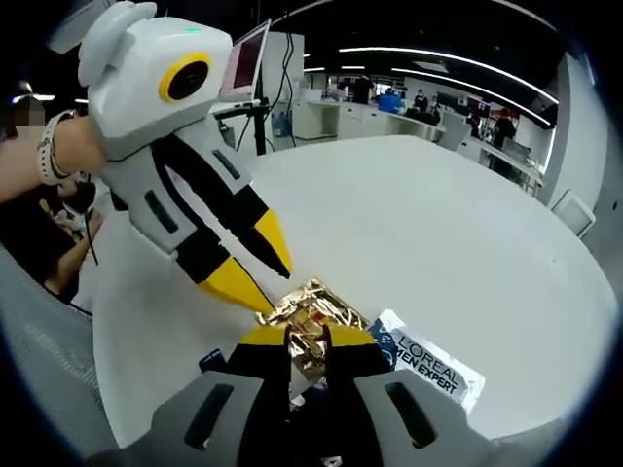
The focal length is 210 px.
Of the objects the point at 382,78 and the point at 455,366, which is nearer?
the point at 455,366

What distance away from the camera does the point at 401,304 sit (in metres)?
0.159

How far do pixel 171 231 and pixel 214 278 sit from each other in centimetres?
3.3

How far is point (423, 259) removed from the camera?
0.659ft

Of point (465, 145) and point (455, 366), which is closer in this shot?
point (455, 366)

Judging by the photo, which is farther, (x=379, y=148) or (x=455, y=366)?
(x=379, y=148)

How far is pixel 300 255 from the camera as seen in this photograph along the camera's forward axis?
0.206 metres

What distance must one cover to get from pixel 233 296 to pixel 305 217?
0.169 metres

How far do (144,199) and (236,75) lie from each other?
0.628m

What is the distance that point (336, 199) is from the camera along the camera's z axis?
0.295 meters

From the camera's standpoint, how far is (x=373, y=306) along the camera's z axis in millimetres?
159

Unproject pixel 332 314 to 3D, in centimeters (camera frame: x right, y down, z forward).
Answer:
(1.9, 6.3, 15.4)

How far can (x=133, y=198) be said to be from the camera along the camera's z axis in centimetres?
7.4

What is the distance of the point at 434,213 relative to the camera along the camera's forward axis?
277mm

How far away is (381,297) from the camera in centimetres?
16.6

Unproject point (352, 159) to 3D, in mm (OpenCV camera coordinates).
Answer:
(104, -177, 454)

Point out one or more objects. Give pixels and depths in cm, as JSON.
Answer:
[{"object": "white label", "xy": [442, 372], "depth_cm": 10.2}, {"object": "crinkled gold foil packet", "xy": [310, 308], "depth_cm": 15.8}, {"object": "white round table", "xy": [419, 243], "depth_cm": 22.2}]

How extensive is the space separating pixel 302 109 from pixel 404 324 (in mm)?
3598
